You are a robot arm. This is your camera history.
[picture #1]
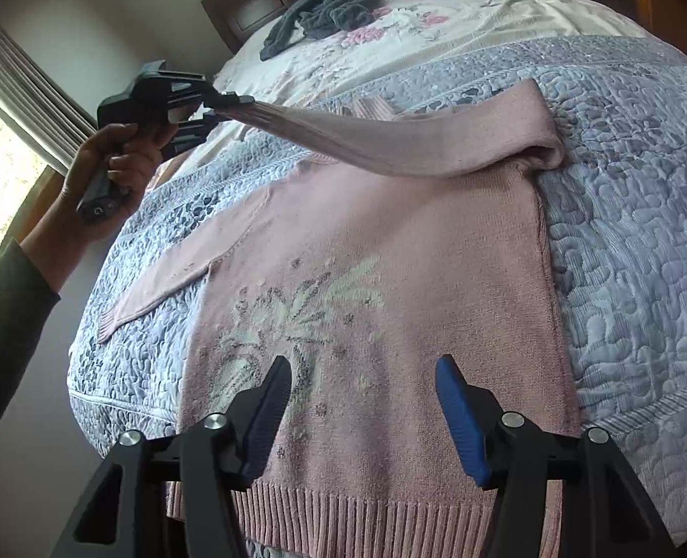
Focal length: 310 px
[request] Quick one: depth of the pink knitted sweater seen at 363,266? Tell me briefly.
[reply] Approximately 0.318 metres.
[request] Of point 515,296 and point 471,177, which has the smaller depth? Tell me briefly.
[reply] Going with point 515,296.
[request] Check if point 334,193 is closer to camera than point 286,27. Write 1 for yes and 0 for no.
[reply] 1
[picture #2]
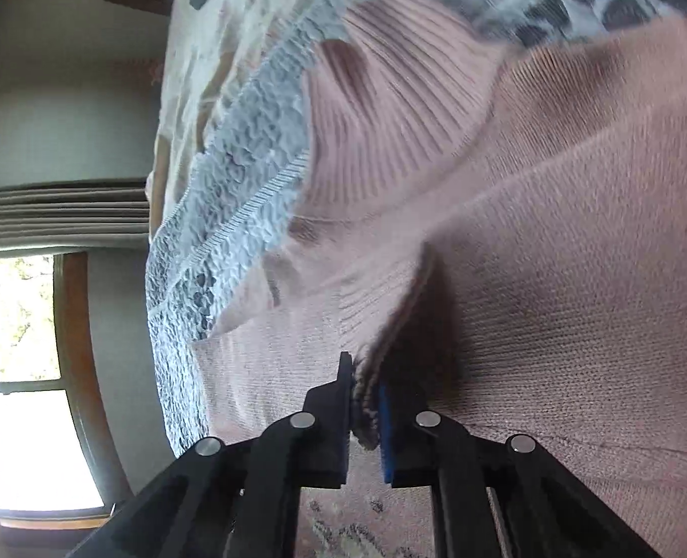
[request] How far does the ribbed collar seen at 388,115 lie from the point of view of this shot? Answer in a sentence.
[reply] That's 0.167 metres.
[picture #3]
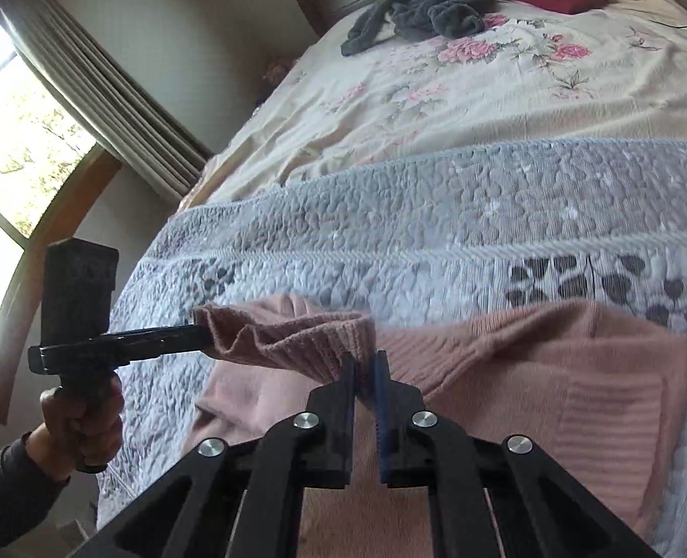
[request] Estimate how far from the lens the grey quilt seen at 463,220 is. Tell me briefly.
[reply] Close to 0.317 metres.
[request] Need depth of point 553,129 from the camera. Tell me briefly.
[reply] Roughly 0.281 metres.
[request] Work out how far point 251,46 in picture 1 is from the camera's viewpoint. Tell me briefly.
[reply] Estimated at 1.176 metres.
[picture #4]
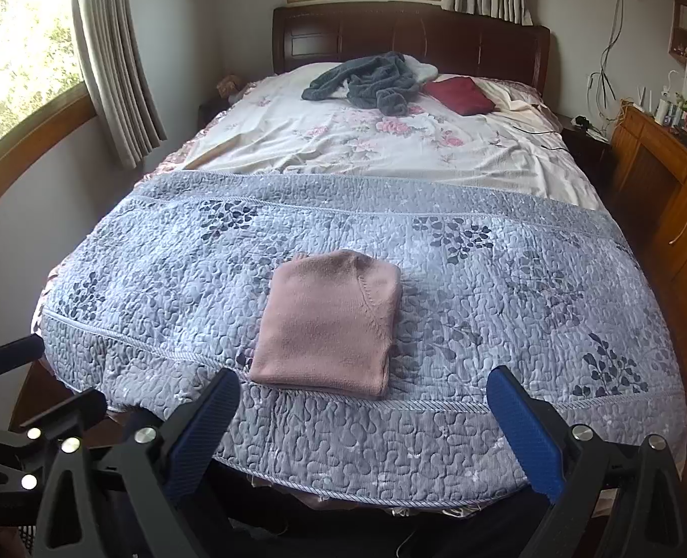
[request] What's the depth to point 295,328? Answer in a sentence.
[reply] I'd say 0.481 metres.
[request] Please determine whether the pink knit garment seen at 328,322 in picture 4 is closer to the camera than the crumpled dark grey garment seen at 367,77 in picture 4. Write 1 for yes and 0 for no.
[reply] 1
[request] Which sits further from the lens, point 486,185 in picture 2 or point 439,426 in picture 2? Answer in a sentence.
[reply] I think point 486,185 in picture 2.
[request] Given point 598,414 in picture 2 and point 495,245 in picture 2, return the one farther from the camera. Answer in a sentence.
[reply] Point 495,245 in picture 2, it's more distant.
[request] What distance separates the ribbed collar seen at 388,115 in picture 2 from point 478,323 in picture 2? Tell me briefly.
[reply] Somewhere around 0.131 metres.
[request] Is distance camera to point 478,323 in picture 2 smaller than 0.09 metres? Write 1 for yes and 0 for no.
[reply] 0
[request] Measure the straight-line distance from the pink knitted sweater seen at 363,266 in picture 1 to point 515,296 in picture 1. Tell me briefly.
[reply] 0.157 metres
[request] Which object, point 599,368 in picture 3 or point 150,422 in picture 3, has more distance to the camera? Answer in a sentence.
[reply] The more distant is point 150,422 in picture 3.
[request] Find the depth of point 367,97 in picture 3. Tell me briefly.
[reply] Estimated at 0.600 metres.
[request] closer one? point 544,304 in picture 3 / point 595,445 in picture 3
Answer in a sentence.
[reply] Point 595,445 in picture 3 is closest.
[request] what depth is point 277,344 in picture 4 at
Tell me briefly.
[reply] 0.471 metres from the camera.
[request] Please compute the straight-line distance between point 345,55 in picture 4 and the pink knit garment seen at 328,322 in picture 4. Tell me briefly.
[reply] Estimated: 1.874 metres.
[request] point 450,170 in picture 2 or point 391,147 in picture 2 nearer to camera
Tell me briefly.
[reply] Closer: point 450,170 in picture 2
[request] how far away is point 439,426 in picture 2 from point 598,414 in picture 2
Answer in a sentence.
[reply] The distance is about 0.066 metres.
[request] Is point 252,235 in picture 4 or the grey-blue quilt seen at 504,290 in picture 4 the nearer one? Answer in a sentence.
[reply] The grey-blue quilt seen at 504,290 in picture 4 is closer.
